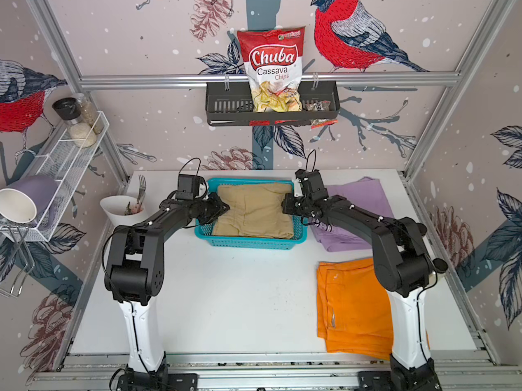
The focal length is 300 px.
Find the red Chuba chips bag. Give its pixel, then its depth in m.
(276, 80), 0.854 m
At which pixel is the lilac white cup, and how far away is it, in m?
(24, 202), 0.619 m
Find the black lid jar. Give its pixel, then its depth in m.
(70, 114), 0.795 m
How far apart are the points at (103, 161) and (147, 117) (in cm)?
25.2
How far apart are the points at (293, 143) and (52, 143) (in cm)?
80.5
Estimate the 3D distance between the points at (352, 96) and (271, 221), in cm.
51.8
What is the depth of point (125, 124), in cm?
110.4
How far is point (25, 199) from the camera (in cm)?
61.5
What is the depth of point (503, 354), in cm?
83.4
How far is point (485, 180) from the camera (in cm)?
87.4
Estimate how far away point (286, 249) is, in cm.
99.3
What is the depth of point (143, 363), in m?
0.63
